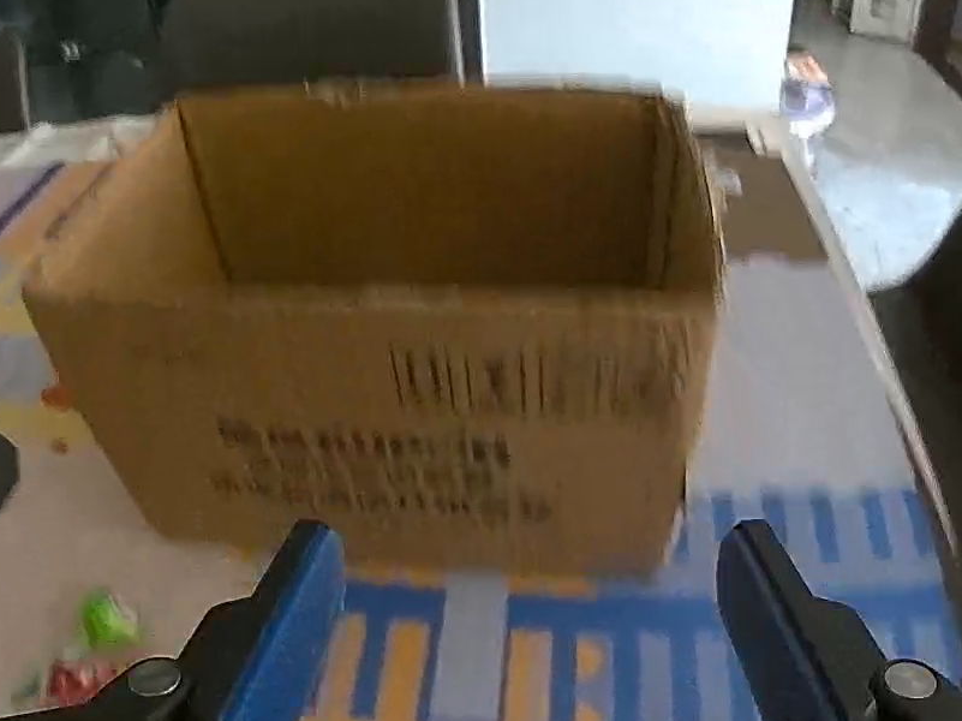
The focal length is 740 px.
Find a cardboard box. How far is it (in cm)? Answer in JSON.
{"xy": [423, 321], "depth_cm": 19.9}
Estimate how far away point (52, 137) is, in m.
0.681
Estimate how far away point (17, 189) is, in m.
0.588
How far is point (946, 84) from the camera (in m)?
2.710
